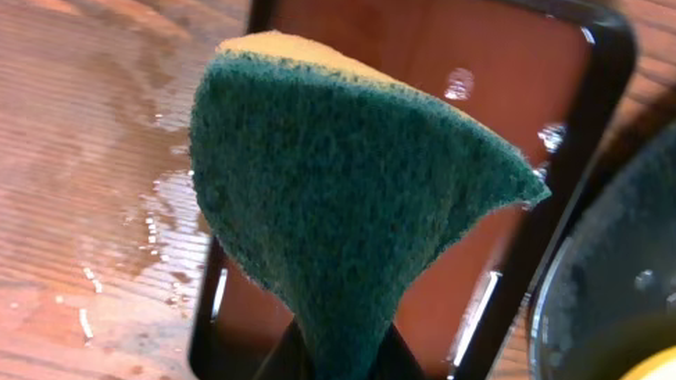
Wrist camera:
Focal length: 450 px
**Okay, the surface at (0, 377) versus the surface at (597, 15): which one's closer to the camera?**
the surface at (597, 15)

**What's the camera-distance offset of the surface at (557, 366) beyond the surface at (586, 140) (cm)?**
9 cm

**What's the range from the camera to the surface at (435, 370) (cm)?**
33 cm

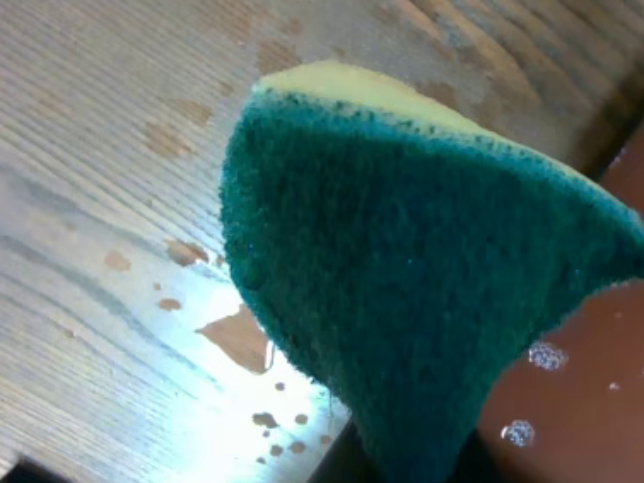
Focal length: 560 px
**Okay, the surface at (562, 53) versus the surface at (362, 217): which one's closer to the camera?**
the surface at (362, 217)

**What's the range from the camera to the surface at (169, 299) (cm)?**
36 cm

